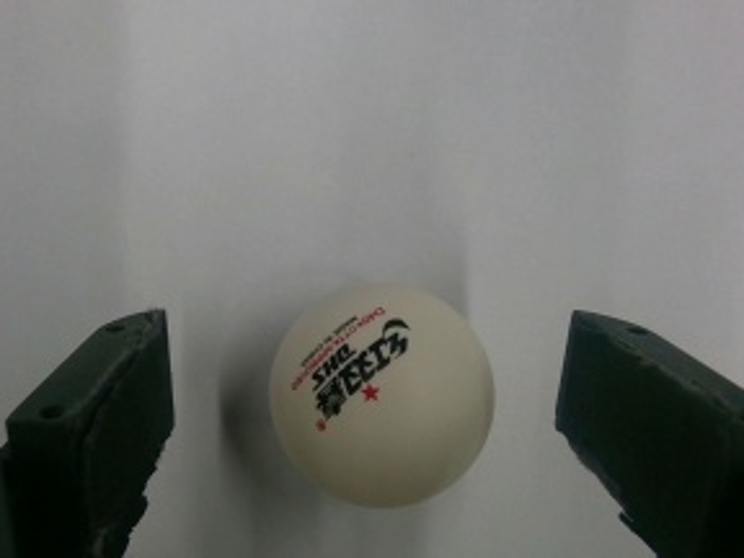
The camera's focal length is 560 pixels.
Side to side, the width of the ping-pong ball is about 3.8 cm.
The ping-pong ball sits 8.6 cm from the camera.
